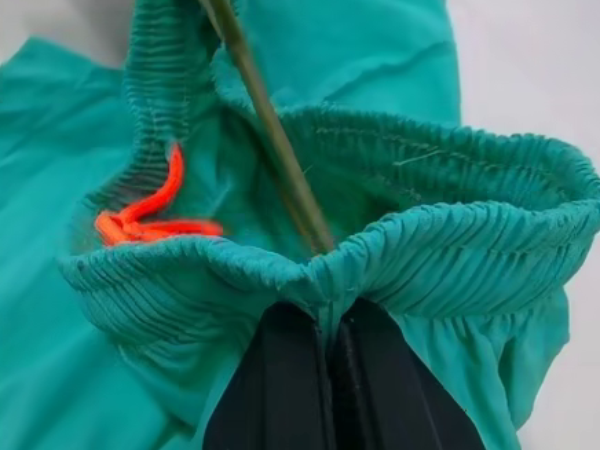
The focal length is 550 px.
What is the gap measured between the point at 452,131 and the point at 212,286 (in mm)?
69

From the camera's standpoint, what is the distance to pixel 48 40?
240 millimetres

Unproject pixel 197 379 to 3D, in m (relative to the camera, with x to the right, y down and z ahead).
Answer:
(-0.025, 0.038, 0.129)

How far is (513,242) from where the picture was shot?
0.102m

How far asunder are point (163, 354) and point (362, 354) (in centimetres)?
6.6

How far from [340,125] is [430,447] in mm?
102

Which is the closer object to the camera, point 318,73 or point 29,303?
point 29,303

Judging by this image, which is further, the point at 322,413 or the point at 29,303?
the point at 29,303

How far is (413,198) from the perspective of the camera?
0.140m

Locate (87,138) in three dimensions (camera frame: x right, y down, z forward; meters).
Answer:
(-0.084, -0.034, 0.210)

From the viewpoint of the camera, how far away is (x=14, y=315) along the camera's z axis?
0.171 meters

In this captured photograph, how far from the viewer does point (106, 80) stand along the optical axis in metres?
0.216

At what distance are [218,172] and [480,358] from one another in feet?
0.344

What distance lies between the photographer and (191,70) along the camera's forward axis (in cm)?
19.3

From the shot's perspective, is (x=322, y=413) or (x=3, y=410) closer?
(x=322, y=413)

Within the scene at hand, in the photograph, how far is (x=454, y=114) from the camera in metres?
0.259

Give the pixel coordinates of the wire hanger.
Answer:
[264,112]

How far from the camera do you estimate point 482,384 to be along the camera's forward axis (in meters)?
0.128
